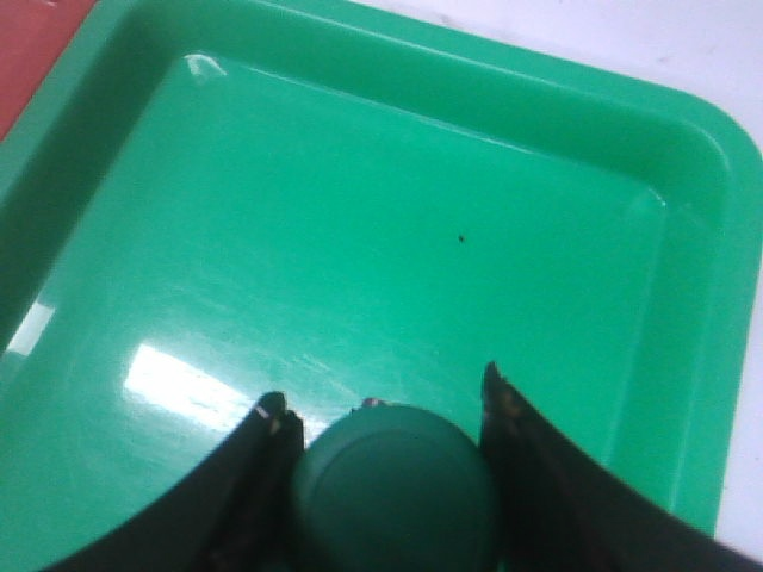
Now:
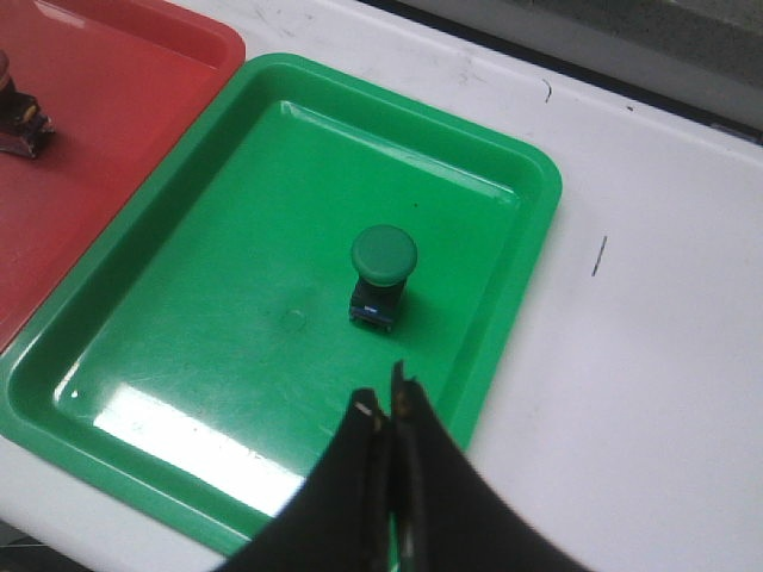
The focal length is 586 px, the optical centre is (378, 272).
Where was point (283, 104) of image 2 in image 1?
[192, 60]
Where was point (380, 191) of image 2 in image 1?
[390, 217]
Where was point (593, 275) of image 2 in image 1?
out of view
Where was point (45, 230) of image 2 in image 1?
out of view
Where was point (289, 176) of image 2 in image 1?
[214, 209]
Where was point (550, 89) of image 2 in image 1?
out of view
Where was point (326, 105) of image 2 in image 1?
[272, 54]
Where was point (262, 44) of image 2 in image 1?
out of view
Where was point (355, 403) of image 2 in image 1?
on the gripper
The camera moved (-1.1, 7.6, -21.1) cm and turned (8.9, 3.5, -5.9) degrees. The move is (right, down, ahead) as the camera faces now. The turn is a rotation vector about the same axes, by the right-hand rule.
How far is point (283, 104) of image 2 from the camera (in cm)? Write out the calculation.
In image 1: (192, 60)
Lens distortion: small
Corrected for the turn = (192, 60) rotated by (-8.9, -3.5, 5.9) degrees = (179, 136)
Shift in x = 179 - 283 = -104 px
Pixels from centre = 179 - 378 = -199 px
Depth = (focal length * move right - pixels from centre * move ahead) / shift = (586 * (-1.1) - (-199) * (-21.1)) / (-104) = (-644.6 - 4198.9) / (-104) = -4843.5 / (-104) = 46.6 cm
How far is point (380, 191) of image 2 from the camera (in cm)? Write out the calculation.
In image 1: (390, 217)
Lens distortion: small
Corrected for the turn = (390, 217) rotated by (-8.9, -3.5, 5.9) degrees = (355, 308)
Shift in y = 308 - 191 = 117 px
Pixels from centre = 308 - 272 = 36 px
Depth = (focal length * move down - pixels from centre * move ahead) / shift = (586 * 7.6 - 36 * (-21.1)) / 117 = (4453.6 - (-759.6)) / 117 = 5213.2 / 117 = 44.6 cm
